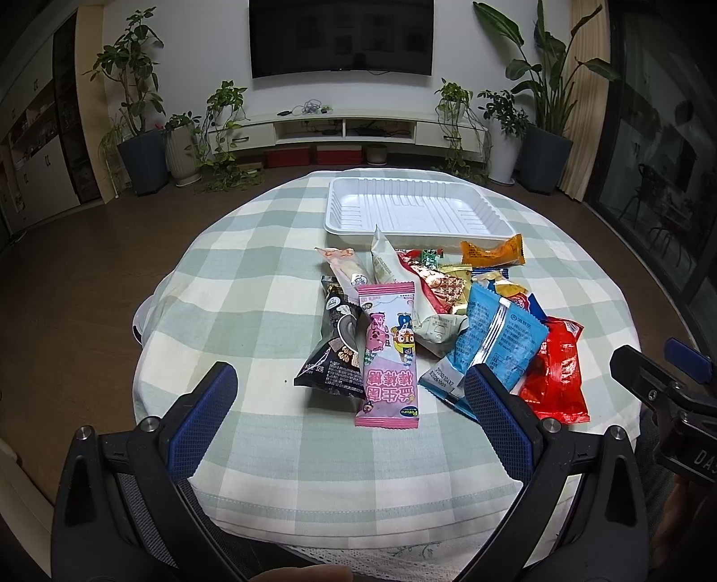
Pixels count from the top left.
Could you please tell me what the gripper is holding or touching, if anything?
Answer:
The gripper isn't holding or touching anything; its jaws are open and empty.
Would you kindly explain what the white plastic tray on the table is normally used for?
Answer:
A tray like that is normally used for holding or carrying items such as food.
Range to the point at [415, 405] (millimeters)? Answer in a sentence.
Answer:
The camera sees the point at [415, 405] at a depth of 197 mm.
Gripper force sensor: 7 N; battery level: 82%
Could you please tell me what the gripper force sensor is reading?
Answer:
The gripper force sensor is reading 7 N.
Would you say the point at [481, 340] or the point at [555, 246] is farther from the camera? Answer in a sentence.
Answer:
Of the point at [481, 340] and the point at [555, 246], the one sitting further away is the point at [555, 246].
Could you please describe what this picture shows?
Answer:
An open gripper faces a pile of colourful snack packets and a white plastic tray on a round table with a green and white checked cloth, in a living room with potted plants.
